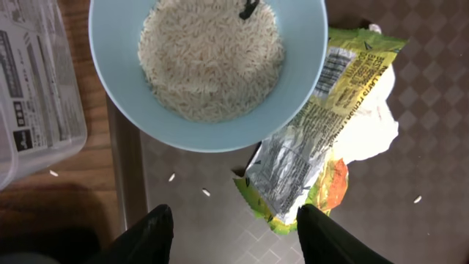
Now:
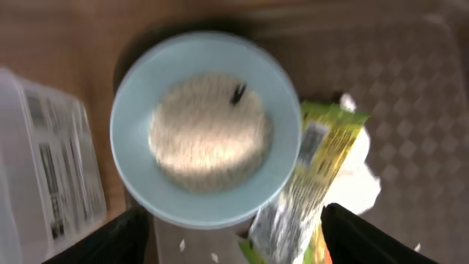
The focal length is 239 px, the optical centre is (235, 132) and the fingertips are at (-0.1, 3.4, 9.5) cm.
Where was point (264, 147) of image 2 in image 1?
[272, 76]
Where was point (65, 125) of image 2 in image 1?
[31, 17]
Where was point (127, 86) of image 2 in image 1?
out of view
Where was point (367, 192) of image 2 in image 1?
[383, 135]
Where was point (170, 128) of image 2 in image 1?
[165, 42]
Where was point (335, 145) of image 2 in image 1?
[360, 74]
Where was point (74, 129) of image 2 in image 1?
[44, 26]
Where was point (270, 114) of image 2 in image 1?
[284, 38]
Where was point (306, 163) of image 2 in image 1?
[323, 94]
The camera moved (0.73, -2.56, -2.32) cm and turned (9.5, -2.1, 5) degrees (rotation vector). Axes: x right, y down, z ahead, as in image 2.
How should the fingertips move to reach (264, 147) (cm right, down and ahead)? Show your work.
Same point in image 1: (272, 76)
Lens distortion: small
Corrected for the turn = (272, 76) rotated by (-9.5, 2.1, -5) degrees = (277, 113)
Disparity in y = 113 - 147 = -34 px
Pixels from centre = 113 - 132 = -19 px
Depth = (focal length * move down - pixels from centre * move ahead) / disparity = (239 * (-2.56) - (-19) * (-2.32)) / (-34) = (-611.84 - 44.08) / (-34) = -655.92 / (-34) = 19.3 cm
Right of the camera = (x - centre x) * depth / focal length = (264 - 235) * 19.3 / 239 = 2.3 cm
Down from the camera = (y - centre y) * depth / focal length = (147 - 132) * 19.3 / 239 = 1.2 cm
From the fingertips = (right, down, depth) - fingertips = (2.3, 1.2, 19.3) - (-0.1, 3.4, 9.5) = (2.4, -2.2, 9.8) cm
If I closed now, would that point be between the fingertips? no
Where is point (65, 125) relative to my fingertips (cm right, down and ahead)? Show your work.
Same point in image 1: (31, 17)
Lens distortion: small
Corrected for the turn = (31, 17) rotated by (-9.5, 2.1, -5) degrees = (50, 81)
Disparity in y = 81 - 125 = -44 px
Pixels from centre = 81 - 132 = -51 px
Depth = (focal length * move down - pixels from centre * move ahead) / disparity = (239 * (-2.56) - (-51) * (-2.32)) / (-44) = (-611.84 - 118.32) / (-44) = -730.16 / (-44) = 16.6 cm
Right of the camera ≈ -12.0 cm
Down from the camera ≈ -0.5 cm
From the fingertips = (right, down, depth) - fingertips = (-12.0, -0.5, 16.6) - (-0.1, 3.4, 9.5) = (-11.9, -3.9, 7.1) cm
If I closed now, would that point be between the fingertips? no
